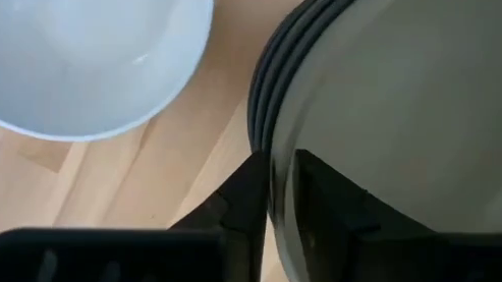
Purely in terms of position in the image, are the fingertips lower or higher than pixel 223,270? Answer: Higher
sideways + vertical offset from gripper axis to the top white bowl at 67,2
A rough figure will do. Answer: 13cm left; 5cm up
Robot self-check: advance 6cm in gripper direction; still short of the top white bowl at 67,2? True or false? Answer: True
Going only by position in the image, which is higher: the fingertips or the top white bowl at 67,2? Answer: The top white bowl at 67,2
